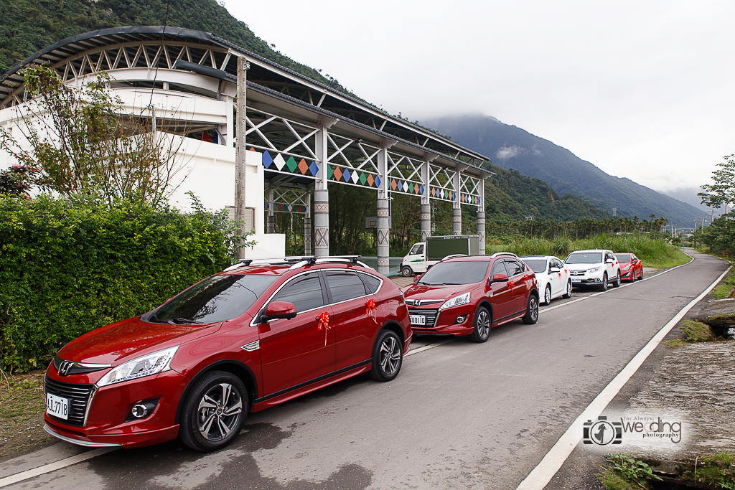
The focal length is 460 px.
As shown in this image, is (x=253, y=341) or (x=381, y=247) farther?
(x=381, y=247)

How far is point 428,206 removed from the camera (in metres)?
27.2

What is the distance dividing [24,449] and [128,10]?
5696 centimetres

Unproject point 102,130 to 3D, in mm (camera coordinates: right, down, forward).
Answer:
(-5524, -2377, 9617)

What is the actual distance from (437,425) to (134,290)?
5442 mm

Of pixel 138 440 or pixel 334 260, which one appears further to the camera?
pixel 334 260

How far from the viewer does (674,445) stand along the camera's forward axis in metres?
3.91

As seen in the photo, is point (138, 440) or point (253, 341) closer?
point (138, 440)

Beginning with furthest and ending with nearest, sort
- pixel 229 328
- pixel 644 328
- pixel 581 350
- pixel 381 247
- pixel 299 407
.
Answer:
pixel 381 247 > pixel 644 328 > pixel 581 350 > pixel 299 407 > pixel 229 328

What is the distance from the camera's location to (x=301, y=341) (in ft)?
16.4

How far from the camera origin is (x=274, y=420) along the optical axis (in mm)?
4941

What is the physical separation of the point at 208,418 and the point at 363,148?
1917 cm

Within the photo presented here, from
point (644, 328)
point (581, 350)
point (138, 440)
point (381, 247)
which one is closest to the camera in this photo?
point (138, 440)

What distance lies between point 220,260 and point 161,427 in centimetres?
568

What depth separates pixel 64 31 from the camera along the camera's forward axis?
1740 inches

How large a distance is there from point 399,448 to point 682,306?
12611 mm

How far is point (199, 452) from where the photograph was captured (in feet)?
13.5

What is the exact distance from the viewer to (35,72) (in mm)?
9062

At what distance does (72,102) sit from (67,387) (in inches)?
308

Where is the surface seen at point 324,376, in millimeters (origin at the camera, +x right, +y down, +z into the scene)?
(-490, 1507, 5297)

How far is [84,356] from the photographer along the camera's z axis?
406 cm

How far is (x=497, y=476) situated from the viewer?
3.62 metres

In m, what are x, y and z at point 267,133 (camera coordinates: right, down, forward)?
(-4.40, -4.92, 20.30)
